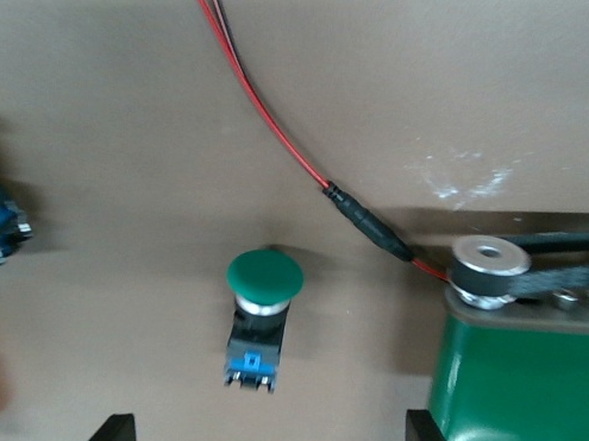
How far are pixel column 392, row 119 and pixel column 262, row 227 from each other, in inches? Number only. 3.4
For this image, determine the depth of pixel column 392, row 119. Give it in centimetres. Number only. 21.5
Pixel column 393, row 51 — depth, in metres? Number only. 0.202
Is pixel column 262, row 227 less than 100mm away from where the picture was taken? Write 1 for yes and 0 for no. 0
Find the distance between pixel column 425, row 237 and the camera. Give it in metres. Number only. 0.241
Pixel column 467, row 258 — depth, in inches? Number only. 7.0
